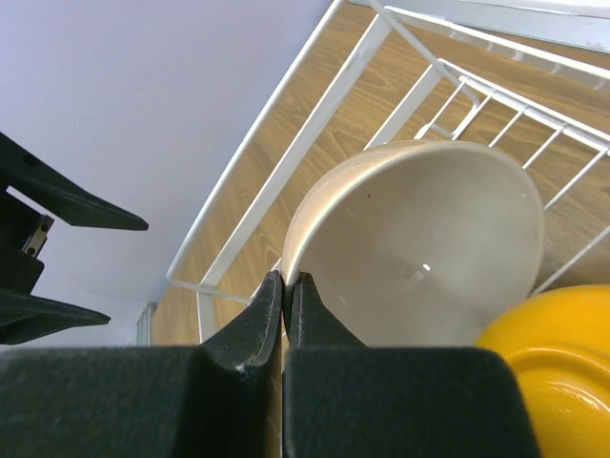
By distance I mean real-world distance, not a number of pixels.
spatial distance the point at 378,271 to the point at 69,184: 213 millimeters
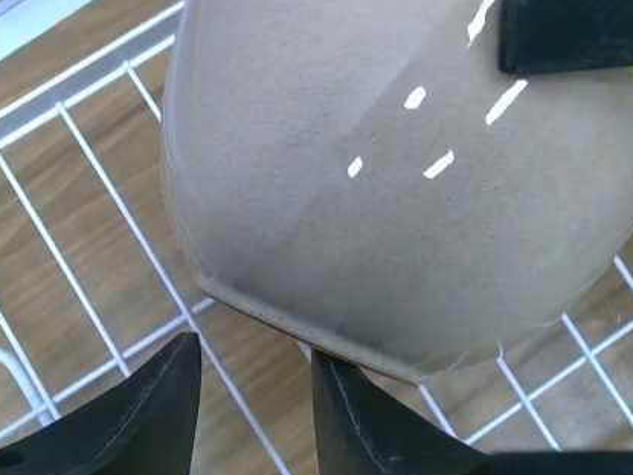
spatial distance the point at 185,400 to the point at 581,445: 185 millimeters
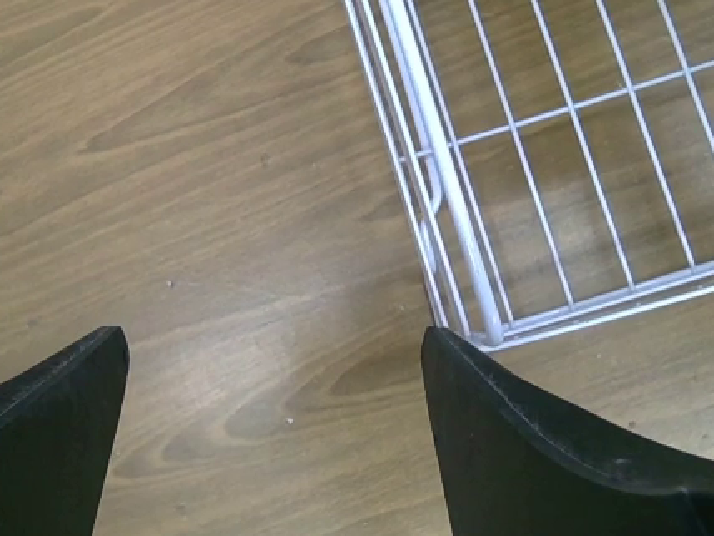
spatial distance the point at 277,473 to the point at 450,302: 123 millimeters
